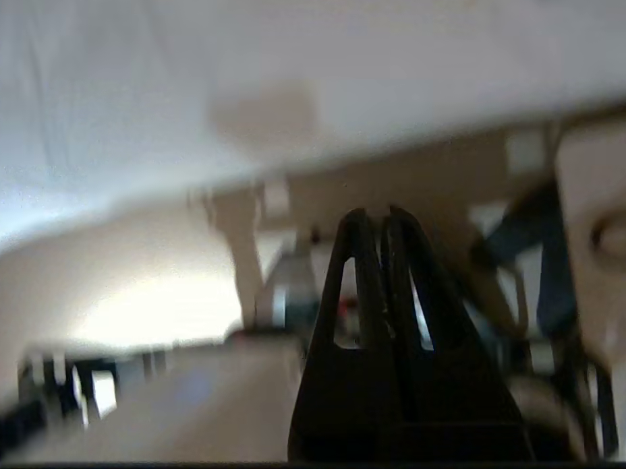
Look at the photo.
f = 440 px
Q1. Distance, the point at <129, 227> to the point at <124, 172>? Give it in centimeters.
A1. ~96 cm

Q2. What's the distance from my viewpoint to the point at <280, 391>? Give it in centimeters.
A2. ~48 cm

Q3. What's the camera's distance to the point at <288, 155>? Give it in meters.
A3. ~0.54 m

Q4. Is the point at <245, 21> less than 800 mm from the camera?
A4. yes

